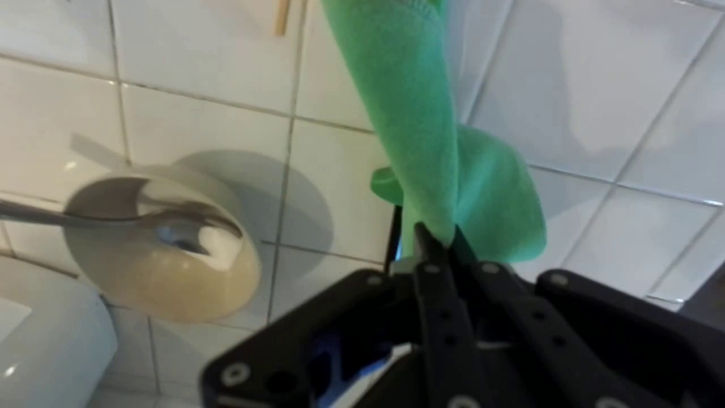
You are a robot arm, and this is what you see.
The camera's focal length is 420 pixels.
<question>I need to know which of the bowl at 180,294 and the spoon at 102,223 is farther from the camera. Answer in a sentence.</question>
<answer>Comparing the spoon at 102,223 and the bowl at 180,294, the more distant object is the bowl.</answer>
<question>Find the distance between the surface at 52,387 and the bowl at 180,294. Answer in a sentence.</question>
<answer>The distance separating the surface at 52,387 and the bowl at 180,294 is roughly 135 mm.</answer>
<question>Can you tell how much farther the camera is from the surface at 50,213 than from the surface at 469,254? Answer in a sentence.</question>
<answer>Along the optical axis, the surface at 50,213 is offset behind the surface at 469,254 by 102 mm.</answer>
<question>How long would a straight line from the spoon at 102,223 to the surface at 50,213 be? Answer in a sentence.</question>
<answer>A straight line from the spoon at 102,223 to the surface at 50,213 would be 26 mm long.</answer>
